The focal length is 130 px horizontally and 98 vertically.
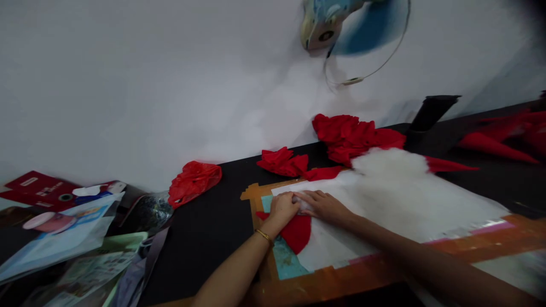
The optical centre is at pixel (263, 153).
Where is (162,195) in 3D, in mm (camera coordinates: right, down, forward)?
(-577, 321, 764)

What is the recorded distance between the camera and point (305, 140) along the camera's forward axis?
68.3 cm

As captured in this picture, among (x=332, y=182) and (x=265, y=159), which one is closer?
(x=332, y=182)

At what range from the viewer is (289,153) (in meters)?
0.605

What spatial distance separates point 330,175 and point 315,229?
0.780 feet

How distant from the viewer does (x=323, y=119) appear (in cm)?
56.9

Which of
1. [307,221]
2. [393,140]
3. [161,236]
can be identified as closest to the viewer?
[307,221]

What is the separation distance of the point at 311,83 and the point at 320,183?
483 mm

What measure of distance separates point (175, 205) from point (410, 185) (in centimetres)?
76.1

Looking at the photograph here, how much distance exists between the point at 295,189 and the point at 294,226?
0.495 ft

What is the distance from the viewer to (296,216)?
362 millimetres

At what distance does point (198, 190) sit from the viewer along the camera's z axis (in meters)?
0.548

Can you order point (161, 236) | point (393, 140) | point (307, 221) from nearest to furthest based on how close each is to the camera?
point (307, 221)
point (161, 236)
point (393, 140)

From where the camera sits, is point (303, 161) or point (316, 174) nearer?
point (316, 174)

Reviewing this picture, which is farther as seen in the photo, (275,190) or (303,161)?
(303,161)

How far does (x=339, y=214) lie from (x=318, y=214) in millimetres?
53

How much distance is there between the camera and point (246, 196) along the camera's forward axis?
49.7cm

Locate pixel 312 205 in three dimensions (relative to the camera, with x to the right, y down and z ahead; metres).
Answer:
(0.134, 0.190, 0.365)

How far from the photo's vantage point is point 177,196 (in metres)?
0.545

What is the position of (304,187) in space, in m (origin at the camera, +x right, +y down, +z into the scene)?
(0.144, 0.160, 0.471)

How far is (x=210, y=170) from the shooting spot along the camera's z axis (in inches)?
23.79

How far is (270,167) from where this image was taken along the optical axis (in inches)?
21.97

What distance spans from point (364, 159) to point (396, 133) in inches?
11.04
